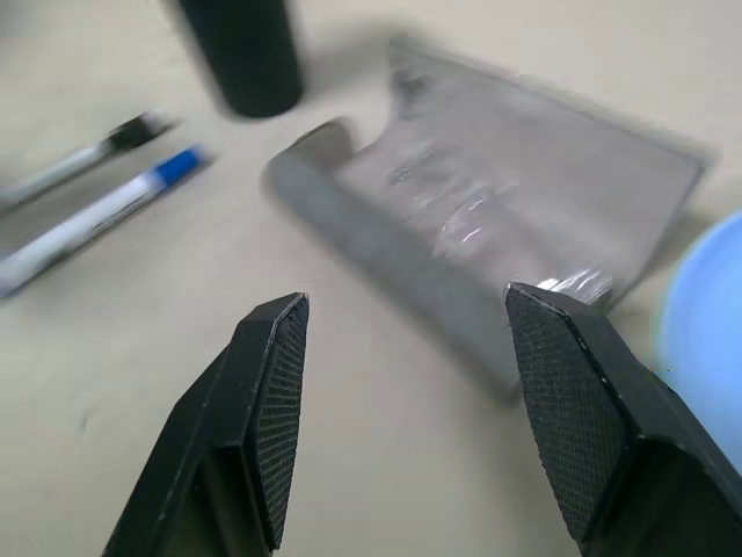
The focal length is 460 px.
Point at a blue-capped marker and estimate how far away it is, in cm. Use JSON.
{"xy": [86, 225], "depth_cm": 23.9}
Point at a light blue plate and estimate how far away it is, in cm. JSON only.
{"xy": [699, 339], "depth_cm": 14.5}
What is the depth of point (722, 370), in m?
0.14
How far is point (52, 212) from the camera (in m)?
0.26
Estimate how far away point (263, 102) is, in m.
0.28
